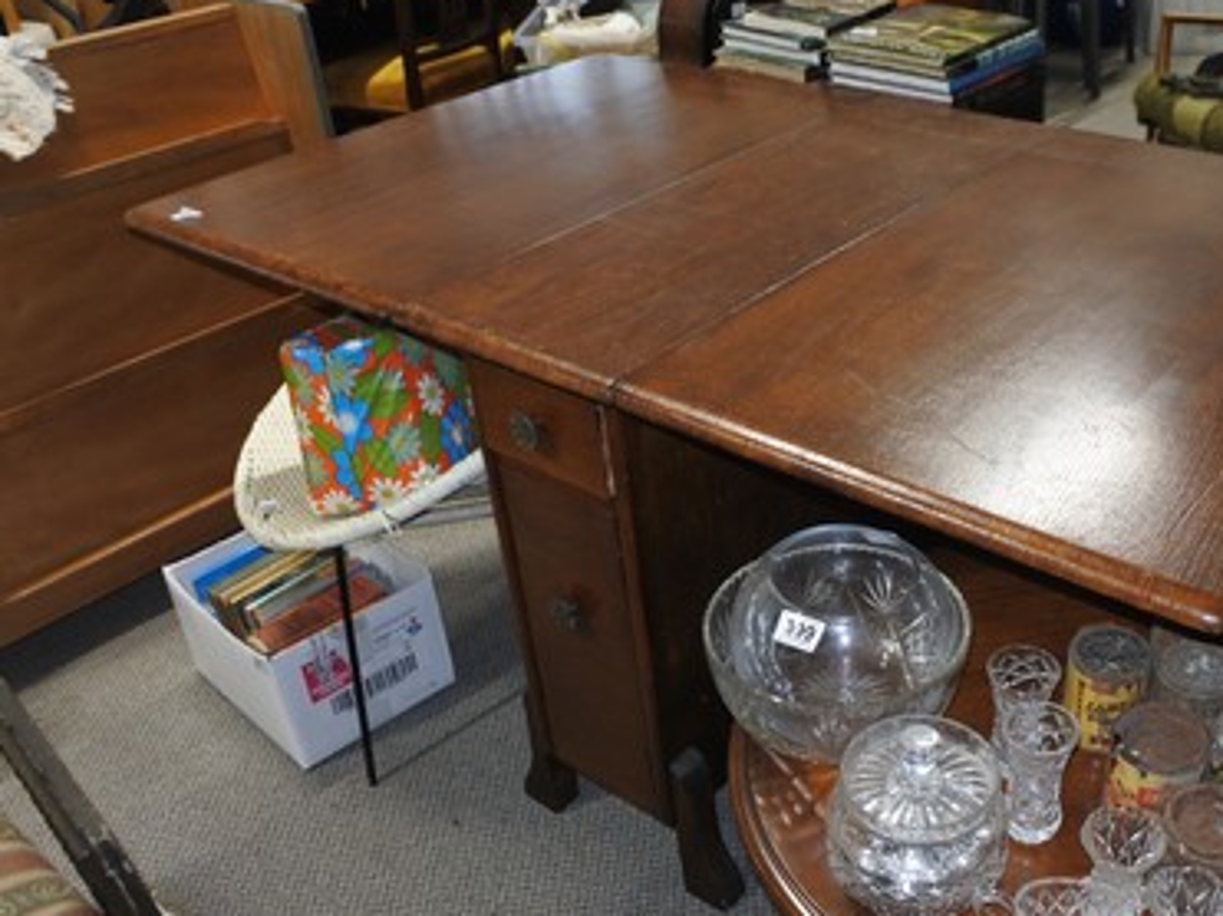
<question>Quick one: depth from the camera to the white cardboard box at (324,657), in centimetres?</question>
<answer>Around 238.9 cm.</answer>
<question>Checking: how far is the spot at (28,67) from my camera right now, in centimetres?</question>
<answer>Around 242.0 cm.</answer>
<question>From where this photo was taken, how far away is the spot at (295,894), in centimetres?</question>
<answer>Around 227.4 cm.</answer>
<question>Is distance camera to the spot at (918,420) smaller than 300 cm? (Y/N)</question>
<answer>Y.</answer>
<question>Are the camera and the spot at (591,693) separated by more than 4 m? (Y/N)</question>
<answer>N.</answer>
